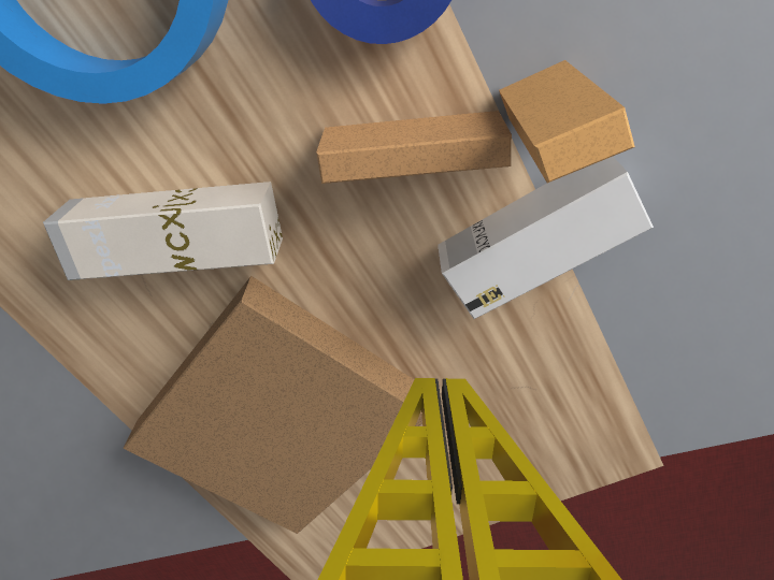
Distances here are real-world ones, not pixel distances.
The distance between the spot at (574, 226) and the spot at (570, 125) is 68 millimetres.
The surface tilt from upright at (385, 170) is 89°.
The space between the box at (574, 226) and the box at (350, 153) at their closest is 28 millimetres.
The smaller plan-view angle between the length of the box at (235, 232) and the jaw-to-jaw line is 7°.
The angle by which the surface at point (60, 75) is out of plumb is 90°.
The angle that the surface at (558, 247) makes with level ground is 0°.
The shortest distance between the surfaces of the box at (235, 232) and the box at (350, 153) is 29 millimetres.
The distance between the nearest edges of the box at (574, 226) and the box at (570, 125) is 30 millimetres.
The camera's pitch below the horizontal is 59°.
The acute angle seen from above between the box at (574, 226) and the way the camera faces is 56°.
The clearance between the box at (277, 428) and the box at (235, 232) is 18 millimetres.
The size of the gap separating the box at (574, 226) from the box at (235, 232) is 72 millimetres.
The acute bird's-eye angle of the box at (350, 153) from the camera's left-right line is 6°.
